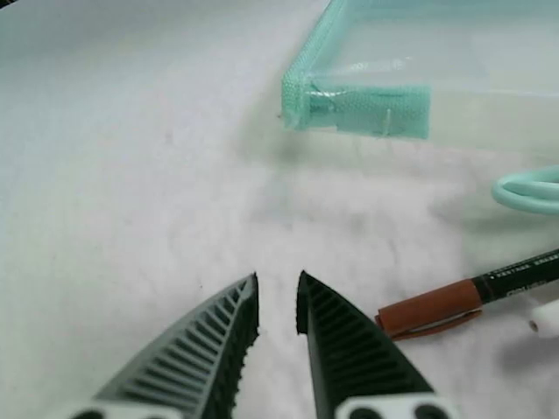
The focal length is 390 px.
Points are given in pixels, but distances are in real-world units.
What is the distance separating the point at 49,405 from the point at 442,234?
7.77 inches

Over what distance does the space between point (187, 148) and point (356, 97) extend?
0.101 metres

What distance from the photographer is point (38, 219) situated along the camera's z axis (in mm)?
233

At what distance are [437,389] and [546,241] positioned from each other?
7.7 centimetres

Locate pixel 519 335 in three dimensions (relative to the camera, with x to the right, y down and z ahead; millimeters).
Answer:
(93, 49, 154)

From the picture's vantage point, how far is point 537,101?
0.193m

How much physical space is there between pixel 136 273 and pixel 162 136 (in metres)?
0.084

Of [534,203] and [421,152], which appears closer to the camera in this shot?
[534,203]

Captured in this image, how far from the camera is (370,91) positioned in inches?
7.09

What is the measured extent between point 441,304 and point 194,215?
0.126m

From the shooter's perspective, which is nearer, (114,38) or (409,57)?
(409,57)

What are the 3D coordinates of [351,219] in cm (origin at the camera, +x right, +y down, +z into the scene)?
(3.5, 0.5, 18.9)

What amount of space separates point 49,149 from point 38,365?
0.437 ft

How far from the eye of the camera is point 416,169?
7.57 inches

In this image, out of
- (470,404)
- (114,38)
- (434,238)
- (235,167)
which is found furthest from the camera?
(114,38)

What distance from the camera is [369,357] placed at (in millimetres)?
91

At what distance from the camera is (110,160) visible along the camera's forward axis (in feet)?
0.784

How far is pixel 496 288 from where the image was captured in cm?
15.0

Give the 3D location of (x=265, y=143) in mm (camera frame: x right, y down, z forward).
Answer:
(-7, -36, 218)

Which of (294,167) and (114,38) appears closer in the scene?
(294,167)

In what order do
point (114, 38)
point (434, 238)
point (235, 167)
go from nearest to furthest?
point (434, 238) → point (235, 167) → point (114, 38)

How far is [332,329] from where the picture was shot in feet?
0.338

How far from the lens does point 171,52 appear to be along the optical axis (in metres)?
0.266
